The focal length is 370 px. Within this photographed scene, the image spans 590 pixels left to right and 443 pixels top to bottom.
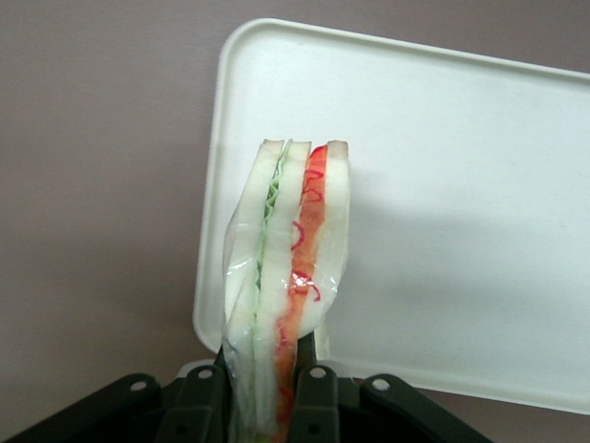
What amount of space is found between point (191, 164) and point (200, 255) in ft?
0.240

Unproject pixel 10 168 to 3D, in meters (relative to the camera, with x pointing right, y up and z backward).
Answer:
(-0.228, 0.043, -0.300)

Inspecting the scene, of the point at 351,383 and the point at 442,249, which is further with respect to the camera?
the point at 442,249

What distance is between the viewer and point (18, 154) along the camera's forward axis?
11.68 inches

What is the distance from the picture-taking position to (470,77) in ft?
0.865

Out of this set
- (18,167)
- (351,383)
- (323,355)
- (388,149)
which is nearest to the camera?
(351,383)

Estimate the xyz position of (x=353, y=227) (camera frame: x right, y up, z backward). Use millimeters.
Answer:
(47, -5, -293)

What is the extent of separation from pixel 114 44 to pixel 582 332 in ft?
1.430

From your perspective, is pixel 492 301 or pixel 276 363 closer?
pixel 276 363

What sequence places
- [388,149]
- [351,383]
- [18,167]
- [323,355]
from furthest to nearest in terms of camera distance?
1. [18,167]
2. [388,149]
3. [323,355]
4. [351,383]

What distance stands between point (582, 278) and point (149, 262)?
355mm

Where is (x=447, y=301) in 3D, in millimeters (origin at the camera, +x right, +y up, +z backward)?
(126, -66, -303)

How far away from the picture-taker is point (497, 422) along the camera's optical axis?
329 millimetres

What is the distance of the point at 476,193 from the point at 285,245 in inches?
7.92

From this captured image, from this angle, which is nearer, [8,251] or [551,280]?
[551,280]

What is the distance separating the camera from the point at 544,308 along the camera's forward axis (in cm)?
30.0

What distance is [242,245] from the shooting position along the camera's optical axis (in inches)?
5.71

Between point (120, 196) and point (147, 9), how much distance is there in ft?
0.461

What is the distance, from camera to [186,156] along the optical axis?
290 millimetres

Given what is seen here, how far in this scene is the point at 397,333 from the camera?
312mm

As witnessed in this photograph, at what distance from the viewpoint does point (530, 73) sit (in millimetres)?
260

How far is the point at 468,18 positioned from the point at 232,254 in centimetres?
24.0

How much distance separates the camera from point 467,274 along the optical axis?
0.297 metres
